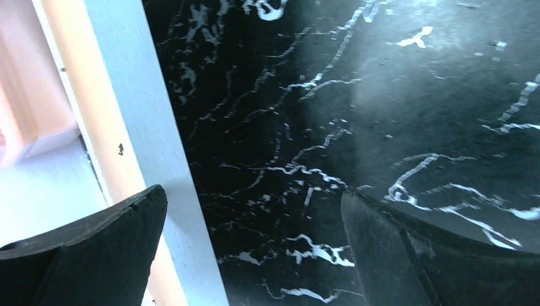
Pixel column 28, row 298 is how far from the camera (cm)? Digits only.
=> 5.8
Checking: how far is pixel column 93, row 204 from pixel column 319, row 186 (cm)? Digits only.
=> 50.8
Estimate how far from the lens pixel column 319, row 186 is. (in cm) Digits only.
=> 22.1
